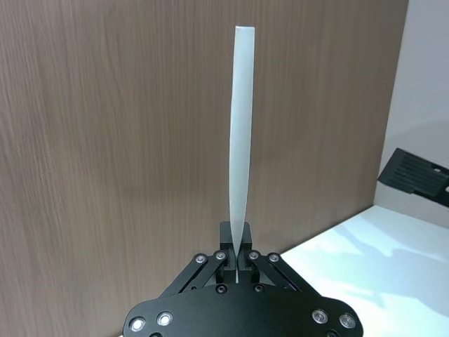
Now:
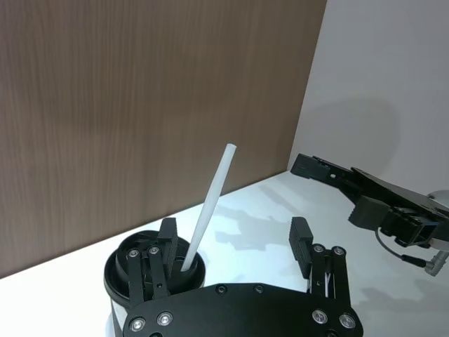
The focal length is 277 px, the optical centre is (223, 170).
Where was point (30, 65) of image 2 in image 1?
[105, 149]
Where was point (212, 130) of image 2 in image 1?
[285, 176]
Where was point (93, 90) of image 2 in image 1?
[163, 161]
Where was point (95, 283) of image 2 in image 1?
out of view
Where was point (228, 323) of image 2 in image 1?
on the gripper
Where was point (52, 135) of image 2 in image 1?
[126, 210]
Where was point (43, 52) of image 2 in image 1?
[116, 134]
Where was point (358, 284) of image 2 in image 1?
out of view
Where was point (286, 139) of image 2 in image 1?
[370, 170]
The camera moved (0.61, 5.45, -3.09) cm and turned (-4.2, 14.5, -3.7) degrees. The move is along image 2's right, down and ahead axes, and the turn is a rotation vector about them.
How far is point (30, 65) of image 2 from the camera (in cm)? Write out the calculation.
Same point in image 1: (105, 149)
Lens distortion: small
Without the rotation = (105, 149) rotated by (4.2, -14.5, 3.7) degrees = (11, 112)
Shift in y = 112 - 65 = 47 px
Pixels from centre = 112 - 170 = -58 px
Depth = (focal length × move down - pixels from centre × move ahead) / shift = (277 × 5.45 - (-58) × (-3.09)) / 47 = (1509.65 - 179.22) / 47 = 1330.43 / 47 = 28.3 cm
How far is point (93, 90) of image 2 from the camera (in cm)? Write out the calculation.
Same point in image 1: (163, 161)
Lens distortion: small
Without the rotation = (163, 161) rotated by (4.2, -14.5, 3.7) degrees = (84, 132)
Shift in y = 132 - 90 = 42 px
Pixels from centre = 132 - 170 = -38 px
Depth = (focal length × move down - pixels from centre × move ahead) / shift = (277 × 5.45 - (-38) × (-3.09)) / 42 = (1509.65 - 117.42) / 42 = 1392.23 / 42 = 33.1 cm
